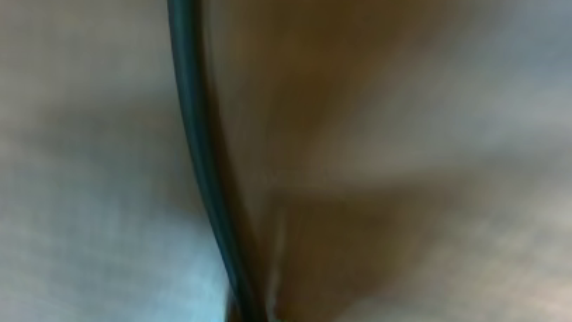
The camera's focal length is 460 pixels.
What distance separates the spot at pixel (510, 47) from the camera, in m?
0.070 metres
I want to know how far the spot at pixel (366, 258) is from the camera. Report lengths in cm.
8.5 centimetres
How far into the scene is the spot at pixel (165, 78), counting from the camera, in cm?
7.3 centimetres
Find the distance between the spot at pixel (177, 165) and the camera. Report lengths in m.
0.079 metres
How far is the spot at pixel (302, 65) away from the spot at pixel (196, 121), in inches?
0.8 inches
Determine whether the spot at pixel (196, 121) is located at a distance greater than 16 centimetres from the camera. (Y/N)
N
